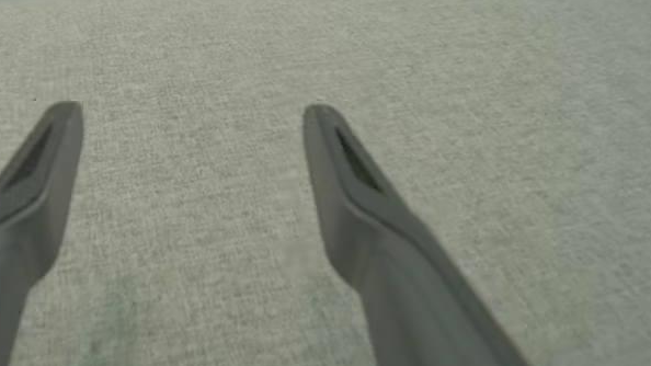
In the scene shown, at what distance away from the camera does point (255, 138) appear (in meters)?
0.174

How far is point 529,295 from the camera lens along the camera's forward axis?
14.8cm

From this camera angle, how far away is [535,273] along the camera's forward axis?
0.501 ft

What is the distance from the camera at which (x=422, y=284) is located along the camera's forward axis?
78 millimetres

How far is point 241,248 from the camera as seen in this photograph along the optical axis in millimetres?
142

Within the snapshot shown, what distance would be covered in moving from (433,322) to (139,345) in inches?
2.85

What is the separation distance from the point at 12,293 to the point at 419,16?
22.4cm

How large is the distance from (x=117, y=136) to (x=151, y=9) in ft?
0.338

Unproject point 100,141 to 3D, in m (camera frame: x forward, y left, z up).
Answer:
(0.161, 0.071, 0.012)

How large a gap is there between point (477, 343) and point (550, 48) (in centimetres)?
19.7

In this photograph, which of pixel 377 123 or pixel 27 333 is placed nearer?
pixel 27 333

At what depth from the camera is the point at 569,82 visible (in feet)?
0.723

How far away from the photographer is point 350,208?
0.088m

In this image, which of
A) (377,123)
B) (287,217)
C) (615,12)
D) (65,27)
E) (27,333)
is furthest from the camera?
(615,12)

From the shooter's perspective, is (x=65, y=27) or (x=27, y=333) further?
(x=65, y=27)

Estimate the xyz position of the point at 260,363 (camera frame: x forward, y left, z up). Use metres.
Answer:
(0.122, 0.014, -0.038)

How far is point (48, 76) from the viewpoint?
18.4 cm

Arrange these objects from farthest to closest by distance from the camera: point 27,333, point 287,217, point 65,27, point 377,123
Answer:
point 65,27
point 377,123
point 287,217
point 27,333

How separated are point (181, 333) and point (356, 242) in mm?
57

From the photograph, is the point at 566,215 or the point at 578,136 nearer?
the point at 566,215

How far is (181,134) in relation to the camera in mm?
170

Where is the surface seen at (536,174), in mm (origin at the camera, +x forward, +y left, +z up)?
(180, -60, 4)

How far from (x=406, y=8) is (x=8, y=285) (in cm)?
23.2
